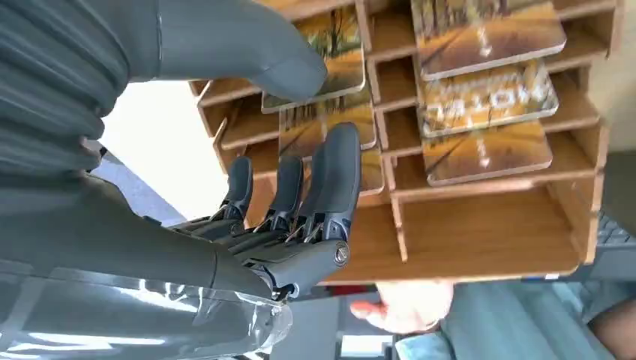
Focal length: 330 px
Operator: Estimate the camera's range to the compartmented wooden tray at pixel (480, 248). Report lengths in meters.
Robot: 0.209
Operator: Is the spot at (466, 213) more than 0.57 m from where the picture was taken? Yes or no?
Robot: No.
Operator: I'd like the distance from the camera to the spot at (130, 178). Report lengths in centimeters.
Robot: 166.2
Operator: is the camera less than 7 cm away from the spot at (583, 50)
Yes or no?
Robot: No.
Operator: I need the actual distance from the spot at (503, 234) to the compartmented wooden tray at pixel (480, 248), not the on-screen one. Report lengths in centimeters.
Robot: 1.9
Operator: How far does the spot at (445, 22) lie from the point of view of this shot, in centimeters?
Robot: 15.0
